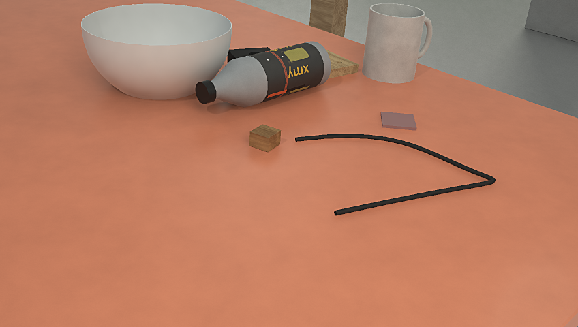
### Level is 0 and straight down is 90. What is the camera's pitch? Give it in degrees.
28

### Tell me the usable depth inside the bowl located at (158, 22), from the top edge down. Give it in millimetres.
89

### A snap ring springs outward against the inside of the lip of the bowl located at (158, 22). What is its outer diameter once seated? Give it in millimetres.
211

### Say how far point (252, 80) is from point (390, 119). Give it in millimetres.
200

